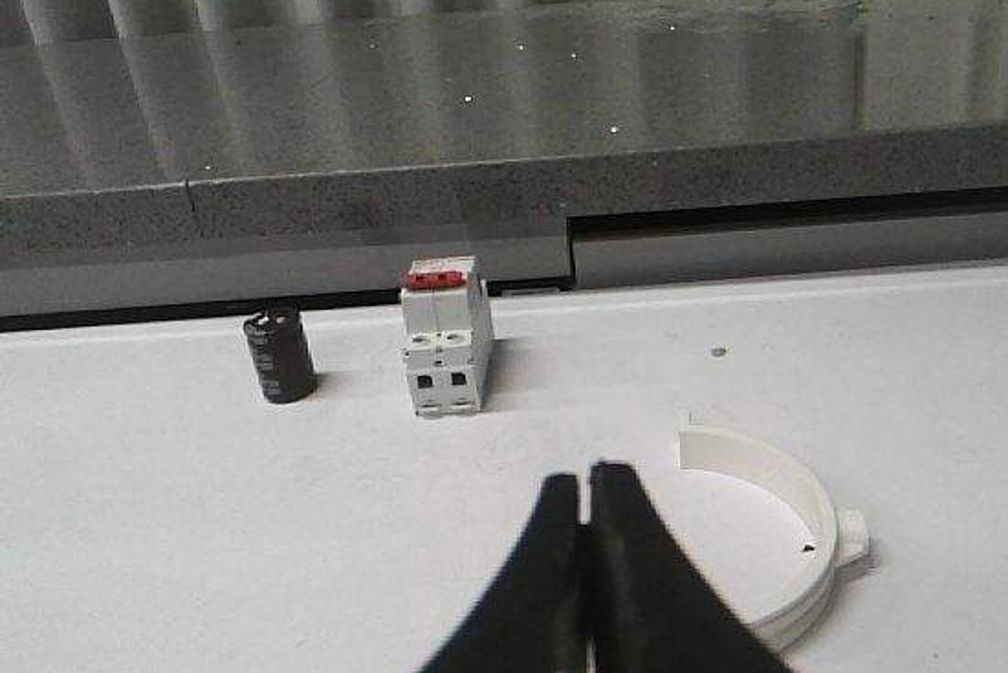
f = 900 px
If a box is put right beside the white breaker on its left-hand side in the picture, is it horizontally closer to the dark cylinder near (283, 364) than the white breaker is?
yes
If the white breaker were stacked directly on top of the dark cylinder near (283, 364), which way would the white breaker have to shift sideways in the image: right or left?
left
